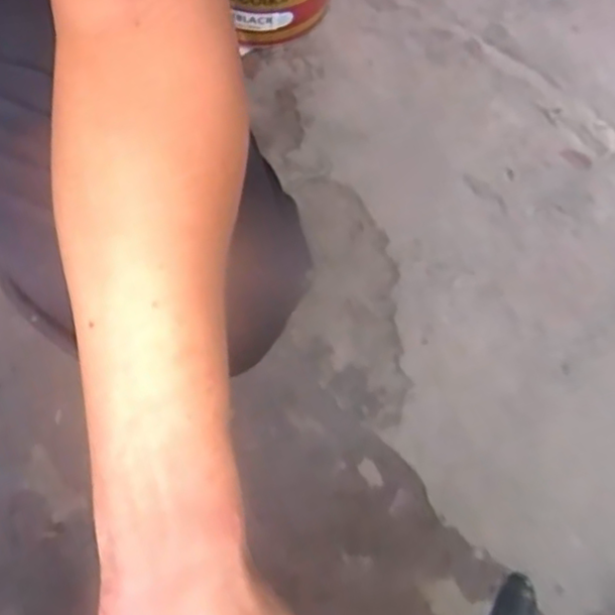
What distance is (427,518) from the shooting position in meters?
0.61

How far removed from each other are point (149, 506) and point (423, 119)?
55.9cm

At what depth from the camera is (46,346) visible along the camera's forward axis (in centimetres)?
61.1

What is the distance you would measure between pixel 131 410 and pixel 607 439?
494 millimetres

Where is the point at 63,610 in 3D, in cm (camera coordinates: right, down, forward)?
(-19.7, 23.9, 54.8)

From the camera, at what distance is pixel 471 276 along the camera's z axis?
659mm

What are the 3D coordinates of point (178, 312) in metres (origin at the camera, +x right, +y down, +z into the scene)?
(-0.052, 0.001, 0.268)

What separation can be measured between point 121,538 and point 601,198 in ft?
1.94

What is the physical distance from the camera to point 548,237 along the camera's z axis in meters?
0.69

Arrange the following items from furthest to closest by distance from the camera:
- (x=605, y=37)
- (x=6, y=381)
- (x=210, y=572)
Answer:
(x=605, y=37) > (x=6, y=381) > (x=210, y=572)

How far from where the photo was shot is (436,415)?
2.052 feet

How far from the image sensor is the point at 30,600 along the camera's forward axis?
1.802ft

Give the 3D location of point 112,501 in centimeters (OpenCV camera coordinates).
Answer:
(-7.7, 7.5, 26.5)

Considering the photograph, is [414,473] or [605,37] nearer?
[414,473]

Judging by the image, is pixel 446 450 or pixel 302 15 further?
pixel 302 15

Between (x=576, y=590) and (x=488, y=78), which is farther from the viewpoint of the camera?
(x=488, y=78)

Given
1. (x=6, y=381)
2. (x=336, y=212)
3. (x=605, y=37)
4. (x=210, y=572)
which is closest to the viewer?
(x=210, y=572)

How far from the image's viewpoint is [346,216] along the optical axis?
0.67 meters

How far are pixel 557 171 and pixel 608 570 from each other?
35.1 cm

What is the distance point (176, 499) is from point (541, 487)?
0.44m

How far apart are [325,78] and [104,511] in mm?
567

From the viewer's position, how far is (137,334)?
0.874ft

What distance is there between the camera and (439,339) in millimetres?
640
